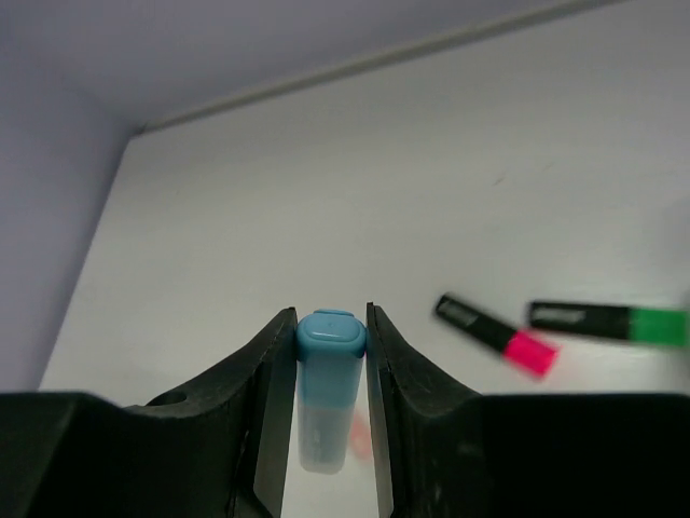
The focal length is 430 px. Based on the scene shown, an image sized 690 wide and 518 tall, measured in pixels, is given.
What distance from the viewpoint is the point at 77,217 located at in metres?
0.708

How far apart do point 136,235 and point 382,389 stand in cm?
66.4

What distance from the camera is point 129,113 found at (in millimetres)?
757

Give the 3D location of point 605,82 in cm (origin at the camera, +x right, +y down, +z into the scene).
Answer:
(24.7, -17.2, 40.3)

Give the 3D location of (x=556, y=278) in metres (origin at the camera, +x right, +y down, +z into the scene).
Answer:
(0.176, 0.014, 0.356)

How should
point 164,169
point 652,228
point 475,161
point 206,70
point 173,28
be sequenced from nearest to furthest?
point 652,228
point 475,161
point 173,28
point 206,70
point 164,169

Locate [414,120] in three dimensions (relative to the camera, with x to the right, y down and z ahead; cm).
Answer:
(7.8, -16.4, 49.2)

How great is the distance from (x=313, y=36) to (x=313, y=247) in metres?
0.292

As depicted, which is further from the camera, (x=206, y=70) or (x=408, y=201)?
(x=206, y=70)

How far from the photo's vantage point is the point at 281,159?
570mm

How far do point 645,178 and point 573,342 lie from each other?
0.154 m

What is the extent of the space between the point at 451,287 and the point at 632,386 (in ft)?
0.516

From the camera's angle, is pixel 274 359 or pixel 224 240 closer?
pixel 274 359

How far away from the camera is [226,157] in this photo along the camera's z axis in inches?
24.70

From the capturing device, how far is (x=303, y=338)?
13.4 centimetres

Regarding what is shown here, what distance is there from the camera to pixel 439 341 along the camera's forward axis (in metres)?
0.381

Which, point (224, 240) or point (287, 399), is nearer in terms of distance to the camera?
point (287, 399)

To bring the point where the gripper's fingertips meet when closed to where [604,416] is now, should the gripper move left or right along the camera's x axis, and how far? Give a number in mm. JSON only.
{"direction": "right", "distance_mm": 25}

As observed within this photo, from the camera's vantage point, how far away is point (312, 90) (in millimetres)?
600

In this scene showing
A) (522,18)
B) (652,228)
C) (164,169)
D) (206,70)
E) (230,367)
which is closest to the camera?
(230,367)

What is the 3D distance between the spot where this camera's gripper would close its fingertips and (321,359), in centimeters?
1.7

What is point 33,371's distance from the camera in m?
0.636

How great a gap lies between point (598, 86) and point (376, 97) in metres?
0.245

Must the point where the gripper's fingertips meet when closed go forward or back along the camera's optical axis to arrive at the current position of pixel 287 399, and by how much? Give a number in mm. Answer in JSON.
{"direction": "back", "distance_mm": 40}

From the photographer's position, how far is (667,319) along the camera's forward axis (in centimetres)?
29.8

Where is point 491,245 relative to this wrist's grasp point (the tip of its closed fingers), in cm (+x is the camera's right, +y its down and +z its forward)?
(13.8, -3.5, 24.4)

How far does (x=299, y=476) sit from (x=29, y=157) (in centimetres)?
62.8
